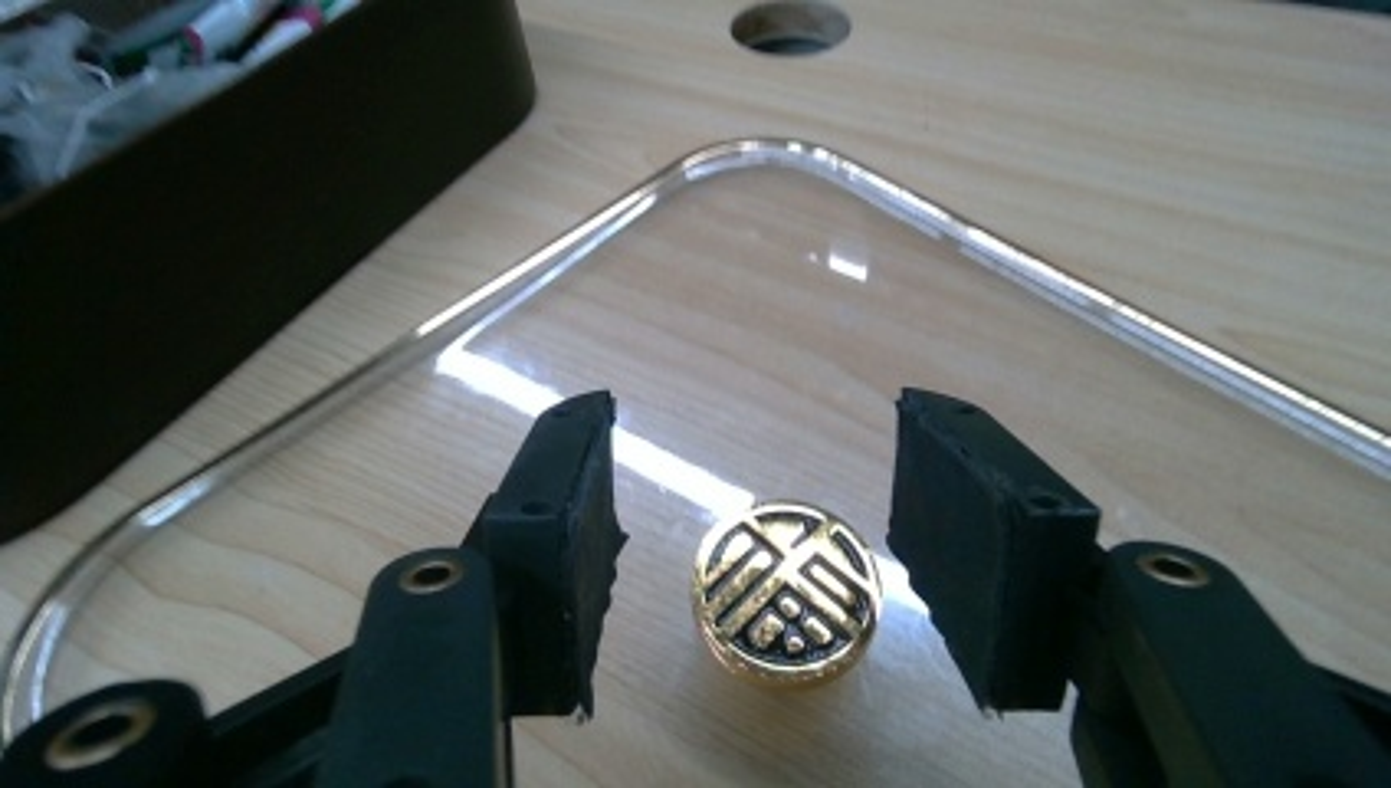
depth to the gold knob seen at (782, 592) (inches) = 5
